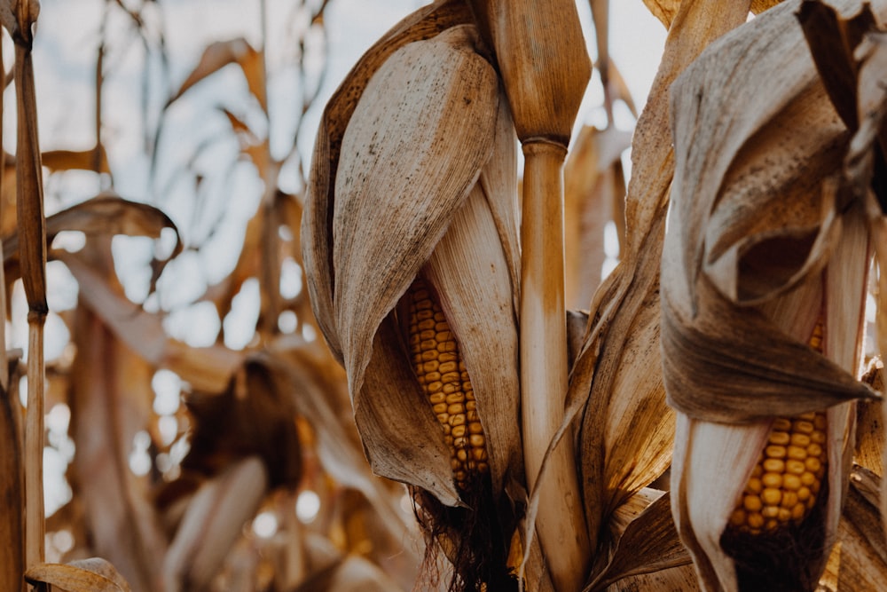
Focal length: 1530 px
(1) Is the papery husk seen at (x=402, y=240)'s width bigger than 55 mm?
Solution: Yes
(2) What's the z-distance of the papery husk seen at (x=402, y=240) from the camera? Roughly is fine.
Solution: Close to 692 mm.
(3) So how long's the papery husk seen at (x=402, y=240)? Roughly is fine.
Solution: Looks like 205 mm.
